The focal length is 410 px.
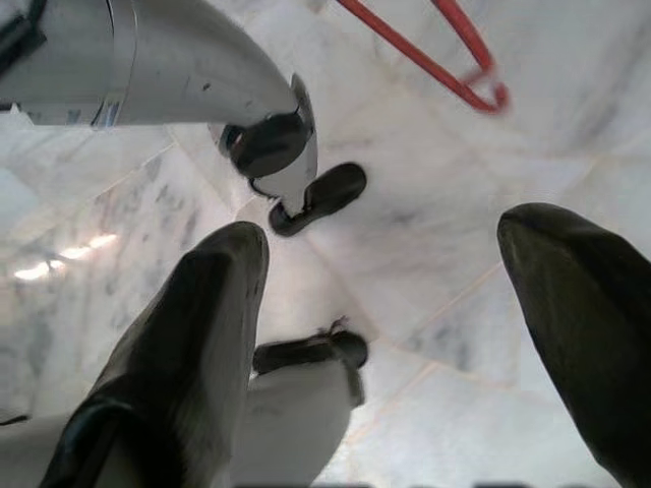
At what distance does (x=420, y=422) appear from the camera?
2.096 ft

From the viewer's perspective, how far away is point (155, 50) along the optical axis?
226 millimetres

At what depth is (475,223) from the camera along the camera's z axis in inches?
26.79

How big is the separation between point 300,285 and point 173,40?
1.787 feet

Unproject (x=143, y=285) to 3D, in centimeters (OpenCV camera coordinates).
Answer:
(-34.9, 8.9, 78.8)

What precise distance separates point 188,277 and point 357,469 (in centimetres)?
68.8

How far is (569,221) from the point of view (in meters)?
0.082

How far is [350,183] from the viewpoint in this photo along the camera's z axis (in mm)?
669

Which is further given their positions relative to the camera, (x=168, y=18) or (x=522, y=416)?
(x=522, y=416)

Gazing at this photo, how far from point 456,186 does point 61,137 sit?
0.848 metres

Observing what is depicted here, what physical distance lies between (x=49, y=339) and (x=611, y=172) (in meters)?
1.095

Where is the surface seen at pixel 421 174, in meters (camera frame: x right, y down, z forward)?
(0.169, -0.114, 0.721)

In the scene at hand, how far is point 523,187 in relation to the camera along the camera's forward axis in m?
0.674

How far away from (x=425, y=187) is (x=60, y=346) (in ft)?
2.607

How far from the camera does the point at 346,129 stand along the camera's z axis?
2.551 feet

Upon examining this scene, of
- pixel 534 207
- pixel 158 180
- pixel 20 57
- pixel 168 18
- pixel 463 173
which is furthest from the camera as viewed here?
pixel 158 180

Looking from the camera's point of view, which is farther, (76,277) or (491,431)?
(76,277)

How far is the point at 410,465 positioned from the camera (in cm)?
63.1

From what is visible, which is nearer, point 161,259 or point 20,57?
point 20,57

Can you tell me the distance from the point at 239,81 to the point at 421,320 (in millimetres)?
500

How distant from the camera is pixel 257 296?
9.1 centimetres

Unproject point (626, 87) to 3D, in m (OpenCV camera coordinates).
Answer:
(0.491, -0.246, 0.667)

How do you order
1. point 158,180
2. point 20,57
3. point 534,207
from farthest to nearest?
point 158,180, point 20,57, point 534,207
